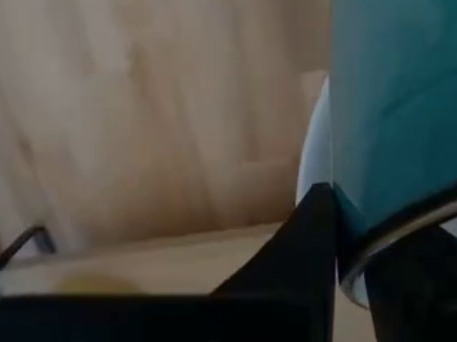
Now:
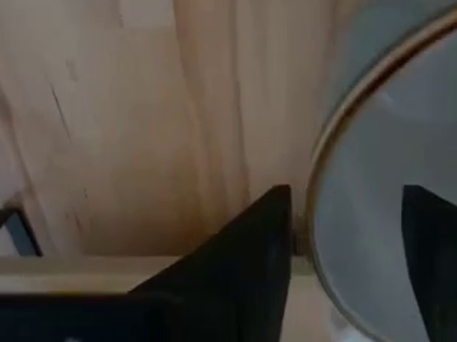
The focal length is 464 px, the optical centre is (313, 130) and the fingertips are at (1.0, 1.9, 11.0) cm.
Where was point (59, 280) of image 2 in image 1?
[83, 271]
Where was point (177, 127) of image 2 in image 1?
[147, 144]
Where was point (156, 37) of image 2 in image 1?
[121, 78]
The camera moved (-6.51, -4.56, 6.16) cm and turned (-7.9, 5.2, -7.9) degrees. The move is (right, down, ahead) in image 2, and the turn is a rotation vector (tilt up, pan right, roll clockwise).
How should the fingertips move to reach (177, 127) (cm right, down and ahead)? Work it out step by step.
Same point in image 1: (147, 144)
Lens distortion: small
With the camera's turn undone = (147, 144) rotated by (7.9, -5.2, 7.9) degrees = (100, 52)
Shift in x = 100 − 177 = -77 px
Pixels from centre = 100 − 313 = -213 px
Depth = (focal length × move right − pixels from centre × move ahead) / shift = (464 × (-6.51) − (-213) × 6.16) / (-77) = (-3020.64 − (-1312.08)) / (-77) = -1708.56 / (-77) = 22.2 cm
Right of the camera = (x − centre x) × depth / focal length = (177 − 313) × 22.2 / 464 = -6.5 cm
Down from the camera = (y − centre y) × depth / focal length = (127 − 130) × 22.2 / 464 = -0.1 cm
Offset = (right, down, depth) − fingertips = (-6.5, -0.1, 22.2) − (1.0, 1.9, 11.0) = (-7.5, -2.0, 11.2) cm
If I closed now, would that point be between the fingertips? no
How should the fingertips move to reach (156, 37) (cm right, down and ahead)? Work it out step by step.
Same point in image 1: (121, 78)
Lens distortion: small
With the camera's turn undone = (121, 78) rotated by (7.9, -5.2, 7.9) degrees = (77, -23)
Shift in x = 77 − 156 = -79 px
Pixels from centre = 77 − 313 = -236 px
Depth = (focal length × move right − pixels from centre × move ahead) / shift = (464 × (-6.51) − (-236) × 6.16) / (-79) = (-3020.64 − (-1453.76)) / (-79) = -1566.88 / (-79) = 19.8 cm
Right of the camera = (x − centre x) × depth / focal length = (156 − 313) × 19.8 / 464 = -6.7 cm
Down from the camera = (y − centre y) × depth / focal length = (37 − 130) × 19.8 / 464 = -4.0 cm
Offset = (right, down, depth) − fingertips = (-6.7, -4.0, 19.8) − (1.0, 1.9, 11.0) = (-7.7, -5.9, 8.8) cm
If I closed now, would that point be between the fingertips? no
